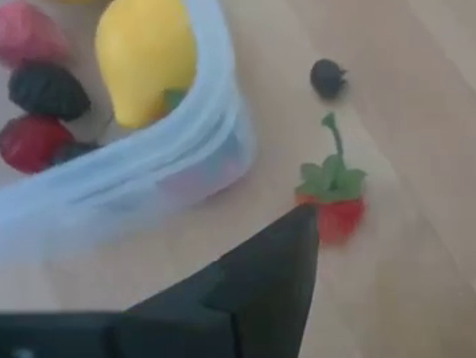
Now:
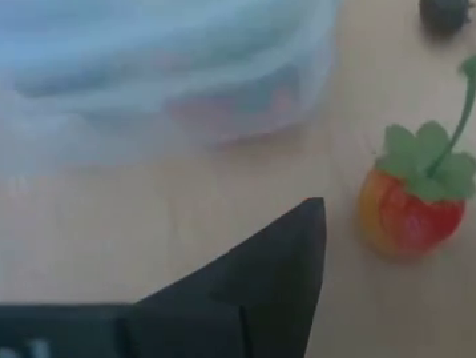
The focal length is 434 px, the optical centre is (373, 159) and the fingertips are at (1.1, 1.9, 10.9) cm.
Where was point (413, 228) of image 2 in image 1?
[330, 224]
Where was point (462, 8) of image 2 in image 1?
[337, 76]
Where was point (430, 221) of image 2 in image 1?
[338, 217]
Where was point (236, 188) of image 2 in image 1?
[209, 229]
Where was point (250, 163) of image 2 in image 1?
[216, 210]
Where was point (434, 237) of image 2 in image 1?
[347, 226]
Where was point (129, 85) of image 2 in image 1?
[128, 178]
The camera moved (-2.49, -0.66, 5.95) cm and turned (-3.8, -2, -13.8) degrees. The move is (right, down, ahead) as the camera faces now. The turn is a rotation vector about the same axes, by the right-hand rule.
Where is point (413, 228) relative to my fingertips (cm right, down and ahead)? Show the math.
Match in image 1: (330, 224)
Lens distortion: small
Without the rotation = (330, 224) rotated by (3.8, 2, 13.8) degrees = (335, 185)
Parallax in x = 335 - 413 = -78 px
Pixels from centre = 335 - 373 = -38 px
Depth = (focal length × move right - pixels from centre × move ahead) / parallax = (434 × (-2.49) - (-38) × 5.95) / (-78) = (-1080.66 - (-226.1)) / (-78) = -854.56 / (-78) = 11.0 cm
Right of the camera = (x - centre x) × depth / focal length = (413 - 373) × 11.0 / 434 = 1.0 cm
Down from the camera = (y - centre y) × depth / focal length = (228 - 159) × 11.0 / 434 = 1.7 cm
Offset = (right, down, depth) - fingertips = (1.0, 1.7, 11.0) - (1.1, 1.9, 10.9) = (-0.1, -0.2, 0.1) cm
Would closing now pinch that exact spot? yes
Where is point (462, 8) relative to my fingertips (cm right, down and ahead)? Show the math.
Match in image 1: (337, 76)
Lens distortion: small
Without the rotation = (337, 76) rotated by (3.8, 2, 13.8) degrees = (376, 42)
Parallax in x = 376 - 462 = -86 px
Pixels from centre = 376 - 373 = 3 px
Depth = (focal length × move right - pixels from centre × move ahead) / parallax = (434 × (-2.49) - 3 × 5.95) / (-86) = (-1080.66 - 17.85) / (-86) = -1098.51 / (-86) = 12.8 cm
Right of the camera = (x - centre x) × depth / focal length = (462 - 373) × 12.8 / 434 = 2.6 cm
Down from the camera = (y - centre y) × depth / focal length = (8 - 159) × 12.8 / 434 = -4.5 cm
Offset = (right, down, depth) - fingertips = (2.6, -4.5, 12.8) - (1.1, 1.9, 10.9) = (1.5, -6.4, 1.9) cm
Would closing now pinch that exact spot? no
